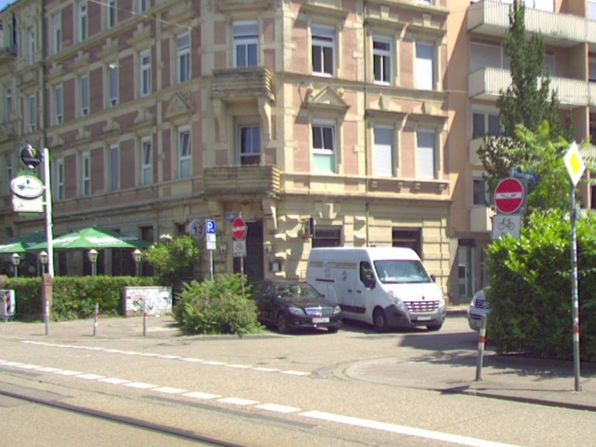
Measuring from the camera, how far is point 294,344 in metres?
16.8

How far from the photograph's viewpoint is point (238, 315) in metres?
18.8

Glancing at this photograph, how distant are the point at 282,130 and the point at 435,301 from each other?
9886mm

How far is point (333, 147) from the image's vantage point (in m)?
30.8

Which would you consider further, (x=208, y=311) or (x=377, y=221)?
(x=377, y=221)

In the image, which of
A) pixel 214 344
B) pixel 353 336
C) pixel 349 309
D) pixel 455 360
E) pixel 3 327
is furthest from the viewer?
pixel 3 327

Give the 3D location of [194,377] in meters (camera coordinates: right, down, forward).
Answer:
(-1.59, 2.31, 10.97)

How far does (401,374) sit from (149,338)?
9.92 meters

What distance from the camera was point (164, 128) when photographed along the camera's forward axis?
95.9ft

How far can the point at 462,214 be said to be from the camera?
29.5 m

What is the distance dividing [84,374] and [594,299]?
803cm

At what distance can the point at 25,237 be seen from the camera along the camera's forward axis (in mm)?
38245

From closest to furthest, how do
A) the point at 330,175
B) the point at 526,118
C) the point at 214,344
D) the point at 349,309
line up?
the point at 214,344 → the point at 349,309 → the point at 526,118 → the point at 330,175

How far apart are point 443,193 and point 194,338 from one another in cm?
1453

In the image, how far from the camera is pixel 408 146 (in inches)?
1131

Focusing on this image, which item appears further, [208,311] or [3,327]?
[3,327]

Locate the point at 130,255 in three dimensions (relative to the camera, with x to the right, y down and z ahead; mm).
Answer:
(-7106, 1353, 30967)

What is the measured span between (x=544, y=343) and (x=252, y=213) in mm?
16920

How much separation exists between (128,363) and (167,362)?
0.68 metres

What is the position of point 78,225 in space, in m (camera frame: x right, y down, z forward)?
(-10.32, 0.16, 34.51)

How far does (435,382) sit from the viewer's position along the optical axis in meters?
9.91

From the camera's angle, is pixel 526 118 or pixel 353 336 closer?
pixel 353 336

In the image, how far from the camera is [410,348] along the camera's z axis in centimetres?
1516
